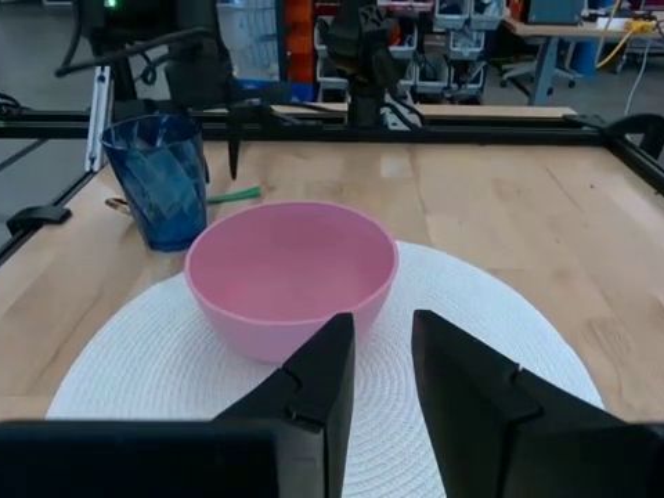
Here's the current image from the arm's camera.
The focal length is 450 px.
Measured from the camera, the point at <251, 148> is 66 cm away.
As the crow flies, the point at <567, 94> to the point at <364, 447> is 381 cm.
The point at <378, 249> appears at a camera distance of 34 cm.
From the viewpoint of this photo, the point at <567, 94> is 338 cm away.
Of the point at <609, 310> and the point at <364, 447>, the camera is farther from the point at <609, 310>.
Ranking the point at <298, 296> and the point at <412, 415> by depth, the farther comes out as the point at <298, 296>.
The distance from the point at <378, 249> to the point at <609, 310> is 21 cm.
